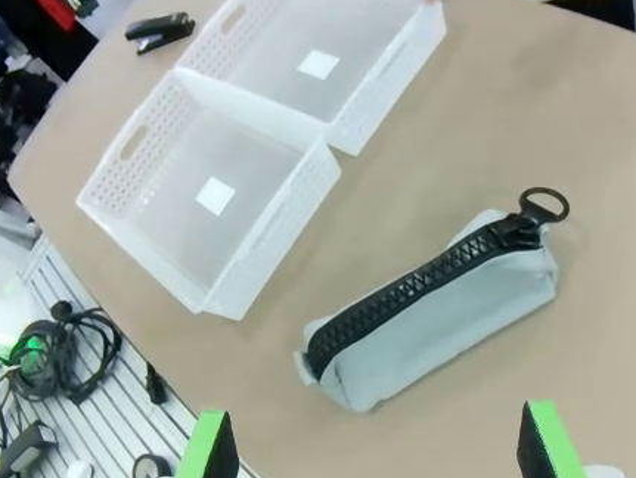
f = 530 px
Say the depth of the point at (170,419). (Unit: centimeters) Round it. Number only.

71

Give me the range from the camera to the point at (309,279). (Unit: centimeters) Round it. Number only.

54

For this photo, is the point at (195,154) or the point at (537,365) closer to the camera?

point at (537,365)

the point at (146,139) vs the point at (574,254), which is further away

point at (146,139)

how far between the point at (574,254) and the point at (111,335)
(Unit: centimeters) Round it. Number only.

70

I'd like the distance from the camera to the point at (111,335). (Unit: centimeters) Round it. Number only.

82

